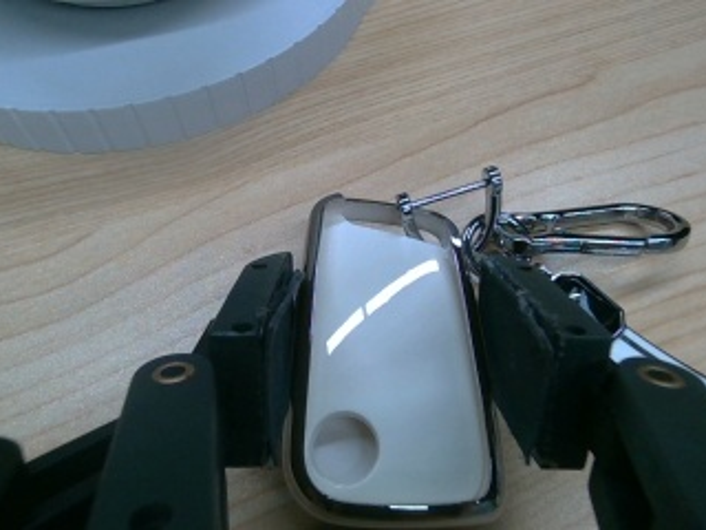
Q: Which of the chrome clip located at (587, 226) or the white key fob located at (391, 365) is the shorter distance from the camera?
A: white key fob
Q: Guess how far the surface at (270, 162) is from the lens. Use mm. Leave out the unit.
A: 135
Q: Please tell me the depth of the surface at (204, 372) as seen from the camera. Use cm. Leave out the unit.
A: 6.7
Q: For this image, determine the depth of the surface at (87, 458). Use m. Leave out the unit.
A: 0.063
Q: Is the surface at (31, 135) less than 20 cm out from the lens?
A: yes
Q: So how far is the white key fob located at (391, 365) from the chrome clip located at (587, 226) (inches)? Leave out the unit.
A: 2.9
